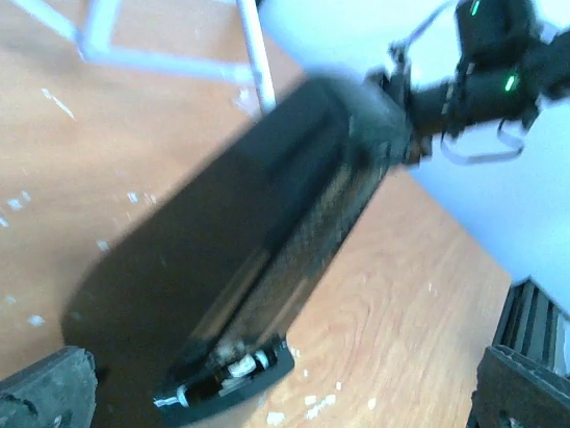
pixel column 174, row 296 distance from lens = 0.16 m
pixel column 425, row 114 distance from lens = 0.43 m
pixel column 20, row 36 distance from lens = 0.37 m
